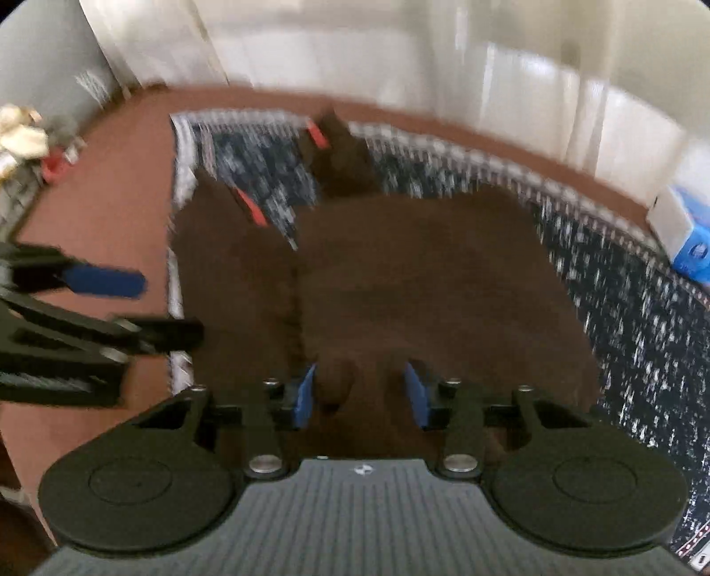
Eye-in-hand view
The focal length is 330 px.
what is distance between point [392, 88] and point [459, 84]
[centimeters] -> 9.9
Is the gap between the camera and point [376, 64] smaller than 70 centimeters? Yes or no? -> yes
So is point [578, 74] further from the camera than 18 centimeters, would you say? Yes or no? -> yes
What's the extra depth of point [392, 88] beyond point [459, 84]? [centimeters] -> 5.2
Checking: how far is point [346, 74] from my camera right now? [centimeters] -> 40.9
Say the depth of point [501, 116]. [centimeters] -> 34.7
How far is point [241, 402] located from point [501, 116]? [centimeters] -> 43.0
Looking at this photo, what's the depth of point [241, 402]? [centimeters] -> 8.2
